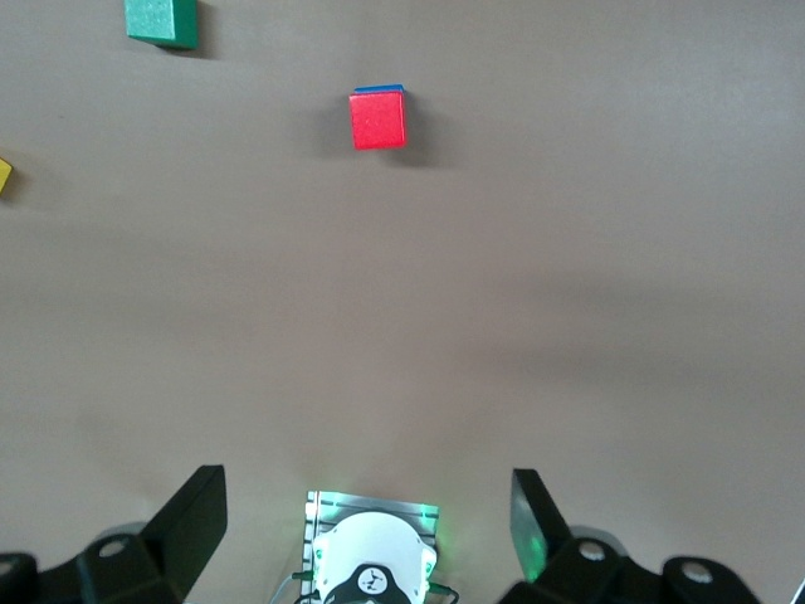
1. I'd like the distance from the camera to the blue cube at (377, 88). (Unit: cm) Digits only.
48.4
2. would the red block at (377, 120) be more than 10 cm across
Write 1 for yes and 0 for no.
0
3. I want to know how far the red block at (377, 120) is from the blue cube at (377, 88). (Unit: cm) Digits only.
4.8
